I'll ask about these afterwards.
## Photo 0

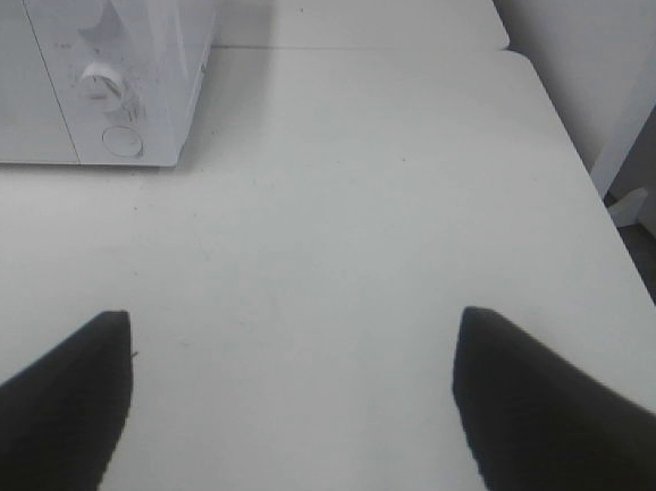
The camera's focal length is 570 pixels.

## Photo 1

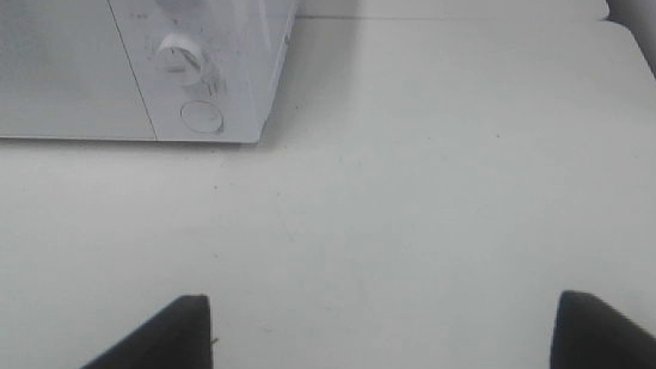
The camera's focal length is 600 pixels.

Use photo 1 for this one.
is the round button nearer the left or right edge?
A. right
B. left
B
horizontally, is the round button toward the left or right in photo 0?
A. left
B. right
A
